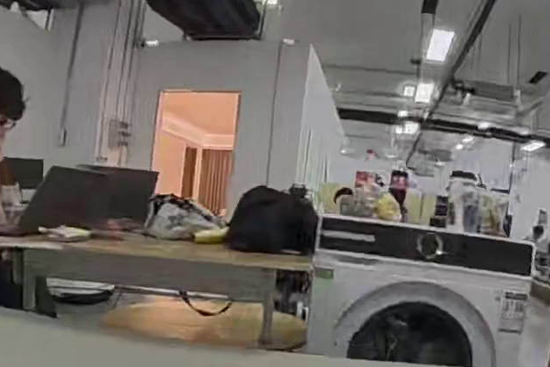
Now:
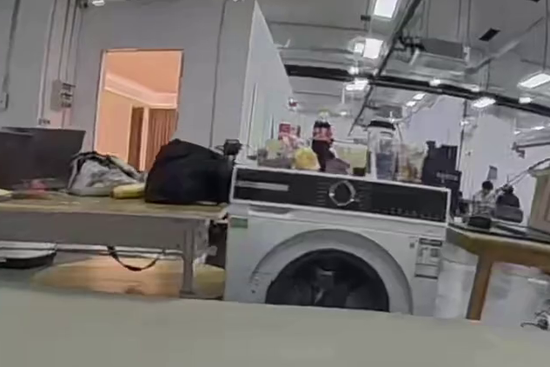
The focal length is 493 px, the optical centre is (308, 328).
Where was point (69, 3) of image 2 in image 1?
[126, 42]
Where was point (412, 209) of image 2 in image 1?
[498, 262]
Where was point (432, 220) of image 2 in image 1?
[517, 274]
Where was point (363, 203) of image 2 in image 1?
[450, 256]
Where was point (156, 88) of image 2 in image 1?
[212, 129]
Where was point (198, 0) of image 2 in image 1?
[254, 43]
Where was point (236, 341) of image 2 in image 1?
out of view
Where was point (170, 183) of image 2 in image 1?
[256, 230]
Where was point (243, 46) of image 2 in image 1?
[299, 89]
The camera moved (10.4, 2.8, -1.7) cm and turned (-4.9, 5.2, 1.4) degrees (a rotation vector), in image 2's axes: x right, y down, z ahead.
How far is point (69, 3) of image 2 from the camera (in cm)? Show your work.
Same point in image 1: (126, 42)
Lens distortion: too large to triangulate
Estimated depth ≈ 487.3 cm
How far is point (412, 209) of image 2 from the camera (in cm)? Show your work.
Same point in image 1: (498, 262)
Lens distortion: too large to triangulate
Estimated depth ≈ 128.2 cm
